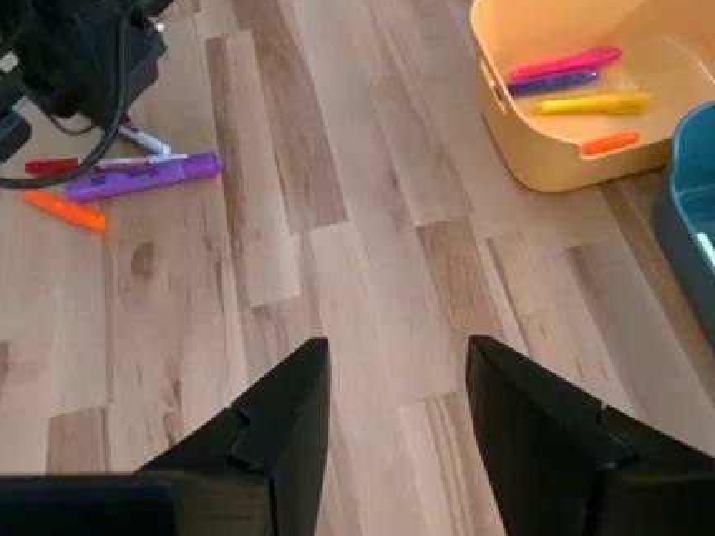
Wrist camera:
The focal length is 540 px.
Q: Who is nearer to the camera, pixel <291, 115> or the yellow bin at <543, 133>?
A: yellow bin at <543, 133>
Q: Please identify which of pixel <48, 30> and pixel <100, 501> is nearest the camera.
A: pixel <100, 501>
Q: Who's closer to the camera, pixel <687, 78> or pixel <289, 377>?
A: pixel <289, 377>
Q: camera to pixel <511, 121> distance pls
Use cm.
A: 34.2
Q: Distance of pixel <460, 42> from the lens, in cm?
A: 46.2
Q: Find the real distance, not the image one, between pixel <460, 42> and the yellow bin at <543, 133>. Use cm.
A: 18.9
